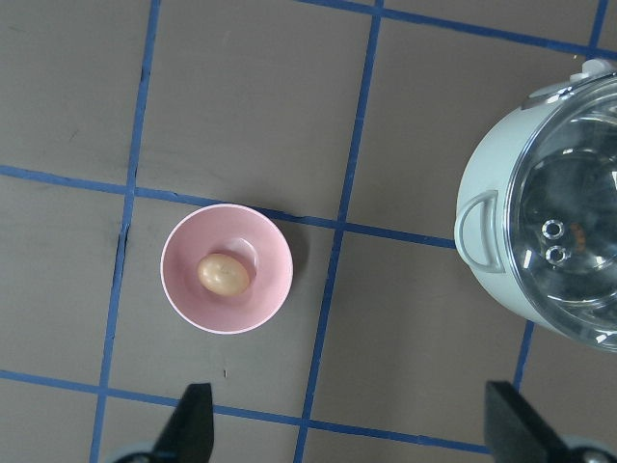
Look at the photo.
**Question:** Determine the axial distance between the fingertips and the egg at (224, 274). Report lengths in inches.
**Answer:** 12.5 inches

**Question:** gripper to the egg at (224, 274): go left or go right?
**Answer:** left

